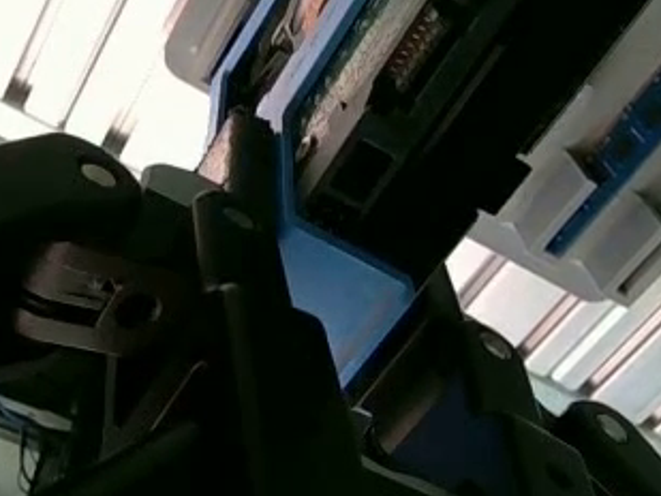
[request] I want to know how far pixel (x=251, y=415) is from pixel (x=300, y=334). I need it in inches. Tell me briefly.
[reply] The 3D distance between pixel (x=251, y=415) and pixel (x=300, y=334) comes to 0.7 inches.
[request] I want to know how far pixel (x=123, y=477) is from pixel (x=548, y=219). I need it in inches. Tell me briefly.
[reply] The 3D distance between pixel (x=123, y=477) and pixel (x=548, y=219) comes to 10.4 inches.
[request] I want to know how far pixel (x=619, y=293) is from pixel (x=510, y=392). I need it in inches. Tell me briefly.
[reply] The 3D distance between pixel (x=619, y=293) and pixel (x=510, y=392) comes to 9.0 inches.
[request] Distance of pixel (x=548, y=219) from the lens, in inches? Use a full sentence.
[reply] The distance between the camera and pixel (x=548, y=219) comes out to 12.5 inches.
